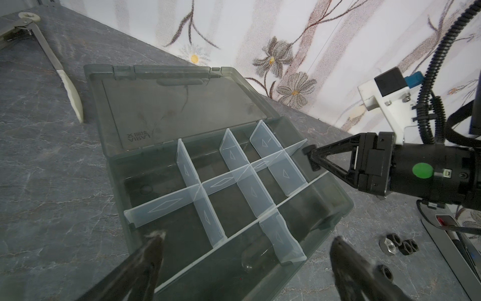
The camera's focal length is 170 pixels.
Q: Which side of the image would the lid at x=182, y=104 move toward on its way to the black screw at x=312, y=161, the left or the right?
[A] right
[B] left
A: A
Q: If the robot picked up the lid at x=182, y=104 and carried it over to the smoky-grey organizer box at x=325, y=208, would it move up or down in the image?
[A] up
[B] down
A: B
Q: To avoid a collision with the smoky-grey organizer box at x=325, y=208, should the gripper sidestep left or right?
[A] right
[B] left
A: B
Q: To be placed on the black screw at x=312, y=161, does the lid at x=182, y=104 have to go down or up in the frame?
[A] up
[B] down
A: B
